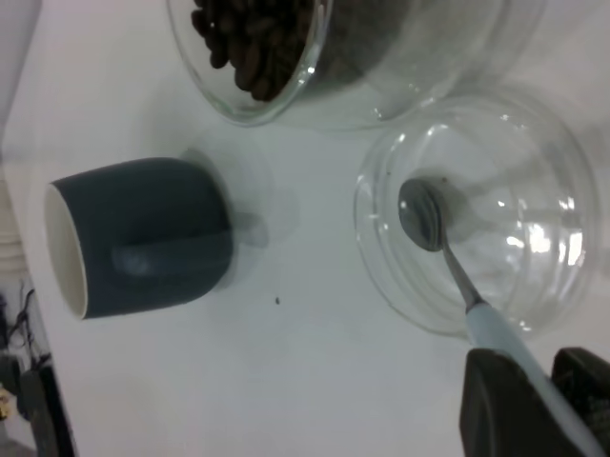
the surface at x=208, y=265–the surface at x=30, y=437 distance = 172.0 centimeters
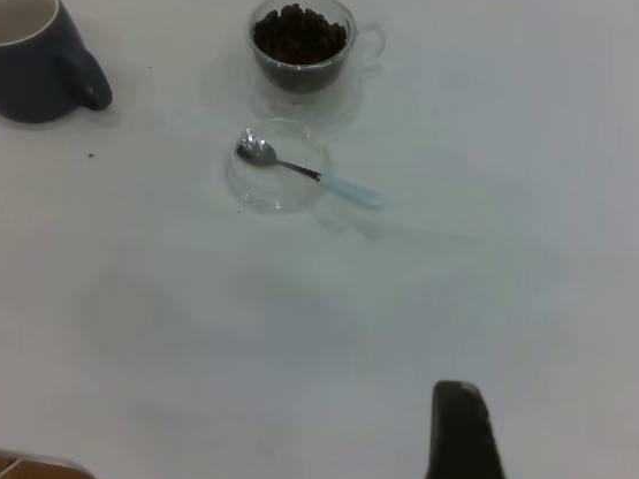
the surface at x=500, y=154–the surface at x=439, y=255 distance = 11.2 centimeters
